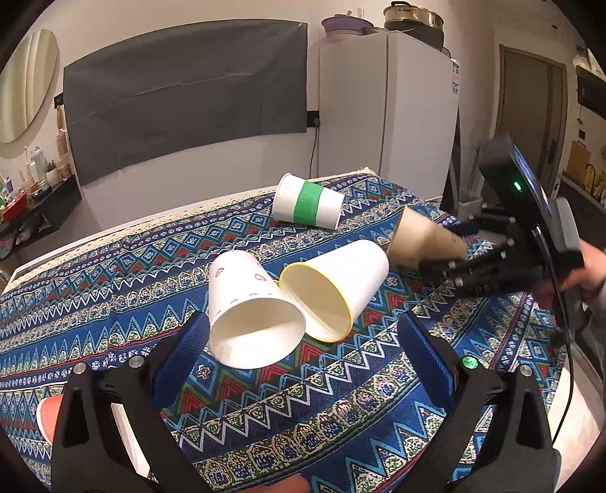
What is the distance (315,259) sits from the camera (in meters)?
0.185

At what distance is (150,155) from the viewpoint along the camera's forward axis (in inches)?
31.51

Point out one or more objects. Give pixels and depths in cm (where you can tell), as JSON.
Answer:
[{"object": "pink-printed white cup", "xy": [250, 300]}, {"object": "yellow-rimmed white cup", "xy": [337, 288], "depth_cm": 15.7}, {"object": "green-banded cup", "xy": [309, 207], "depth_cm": 31.4}, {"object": "tabletop", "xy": [114, 303], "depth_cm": 20.7}, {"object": "patterned cloth", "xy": [341, 417], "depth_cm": 13.8}]

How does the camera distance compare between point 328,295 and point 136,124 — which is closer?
point 328,295

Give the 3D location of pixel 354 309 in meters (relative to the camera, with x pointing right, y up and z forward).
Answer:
(0.038, -0.045, 0.161)

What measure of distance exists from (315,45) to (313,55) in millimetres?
59

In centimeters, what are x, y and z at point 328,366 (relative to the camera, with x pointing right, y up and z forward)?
(2.1, -9.9, 17.4)

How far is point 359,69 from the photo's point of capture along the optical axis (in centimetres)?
70.6

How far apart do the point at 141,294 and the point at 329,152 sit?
1052 millimetres

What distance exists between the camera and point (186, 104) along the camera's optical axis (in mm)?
758

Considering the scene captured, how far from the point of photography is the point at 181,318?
0.207m

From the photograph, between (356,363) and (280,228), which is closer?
(356,363)

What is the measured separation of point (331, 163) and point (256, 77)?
0.559 m

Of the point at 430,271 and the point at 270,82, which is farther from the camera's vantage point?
the point at 270,82

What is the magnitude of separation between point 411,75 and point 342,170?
54.9cm

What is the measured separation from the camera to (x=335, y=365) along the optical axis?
17.6 centimetres

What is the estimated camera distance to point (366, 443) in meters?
0.118

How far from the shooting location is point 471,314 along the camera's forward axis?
0.208 metres
